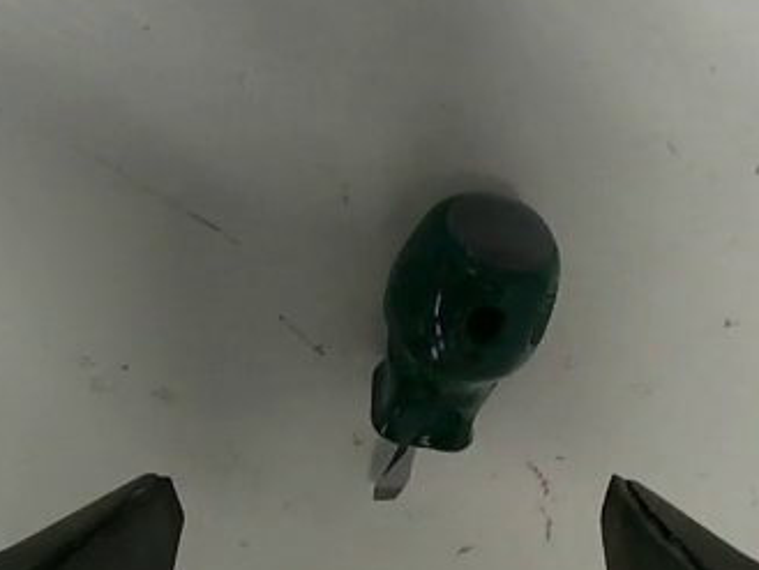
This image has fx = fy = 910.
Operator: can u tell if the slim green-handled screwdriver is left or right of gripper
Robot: right
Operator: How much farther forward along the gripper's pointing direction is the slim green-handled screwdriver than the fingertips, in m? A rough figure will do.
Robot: 0.04 metres
